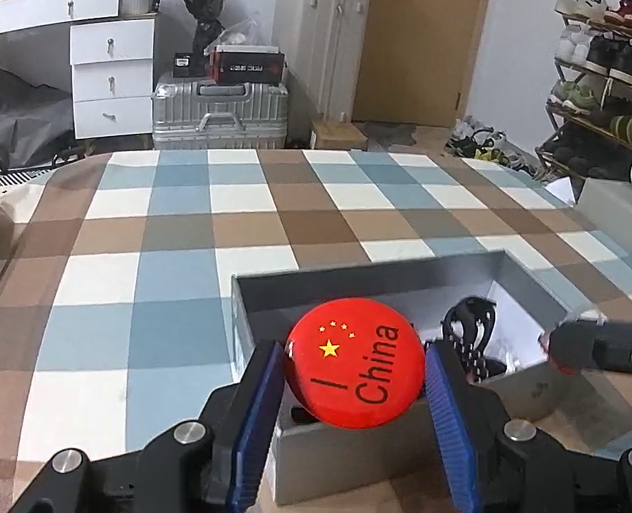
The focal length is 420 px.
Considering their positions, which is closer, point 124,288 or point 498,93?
point 124,288

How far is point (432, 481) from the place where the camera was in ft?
0.621

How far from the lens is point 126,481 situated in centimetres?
7.0

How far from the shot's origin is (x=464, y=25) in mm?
2087

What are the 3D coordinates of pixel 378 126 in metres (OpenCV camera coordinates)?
(0.343, -0.724, 2.264)

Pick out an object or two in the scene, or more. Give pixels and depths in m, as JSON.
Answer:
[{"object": "red badge", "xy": [354, 373], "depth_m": 0.118}]

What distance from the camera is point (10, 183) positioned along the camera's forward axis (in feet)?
4.441

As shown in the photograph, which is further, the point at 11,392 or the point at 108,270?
the point at 108,270

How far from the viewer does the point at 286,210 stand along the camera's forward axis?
42.0 cm

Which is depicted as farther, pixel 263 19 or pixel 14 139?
pixel 263 19

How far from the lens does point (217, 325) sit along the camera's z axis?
274 mm

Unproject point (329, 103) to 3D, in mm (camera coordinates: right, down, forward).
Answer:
(48, -629, 1663)

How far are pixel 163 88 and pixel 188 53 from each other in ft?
0.785

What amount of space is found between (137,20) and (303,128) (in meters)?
0.810

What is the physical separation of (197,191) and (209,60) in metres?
1.156

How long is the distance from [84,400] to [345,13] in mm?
1638

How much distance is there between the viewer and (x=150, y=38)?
1.357 metres

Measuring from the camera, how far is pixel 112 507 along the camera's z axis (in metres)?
0.067
